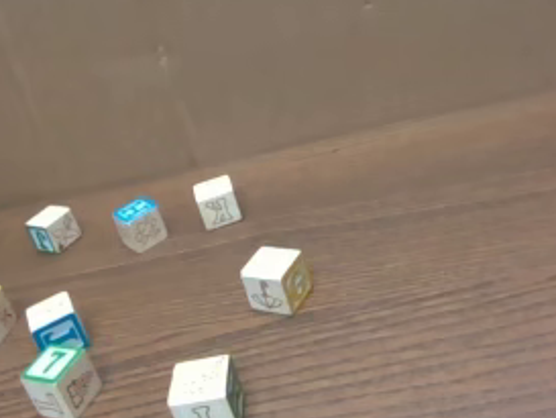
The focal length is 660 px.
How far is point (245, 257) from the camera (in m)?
0.485
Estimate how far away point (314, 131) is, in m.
0.635
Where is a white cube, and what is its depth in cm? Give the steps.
Position in the image: (204, 396)
Edges: (170, 405), (242, 393)
Span in pixels = sqrt((242 - 170)**2 + (405 - 393)**2) = 73 px
Real span ~ 3.8 cm
Depth = focal length * real span / span in pixels = 660 * 3.8 / 73 = 34.4 cm
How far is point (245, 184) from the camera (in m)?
0.592
